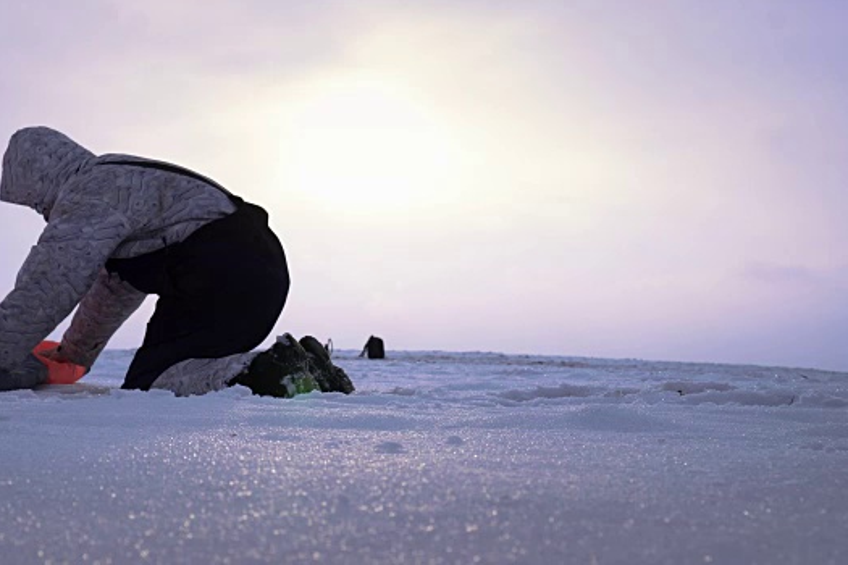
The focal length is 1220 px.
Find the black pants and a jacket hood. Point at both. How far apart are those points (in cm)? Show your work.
Black pants: pixel (207, 292), depth ≈ 349.6 cm
Jacket hood: pixel (39, 167), depth ≈ 355.1 cm
Gap across the image ≈ 61.5 cm
Depth gap = 355.1 - 349.6 = 5.5 cm
Distance = √(gap across the image² + depth gap²) = √(61.5² + 5.5²) = 61.7 cm
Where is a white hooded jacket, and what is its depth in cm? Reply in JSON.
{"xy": [86, 241], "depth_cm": 329.1}
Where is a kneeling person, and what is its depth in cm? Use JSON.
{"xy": [138, 260], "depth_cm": 349.5}
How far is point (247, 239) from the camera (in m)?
3.535
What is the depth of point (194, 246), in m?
3.477
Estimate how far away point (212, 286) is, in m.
3.488
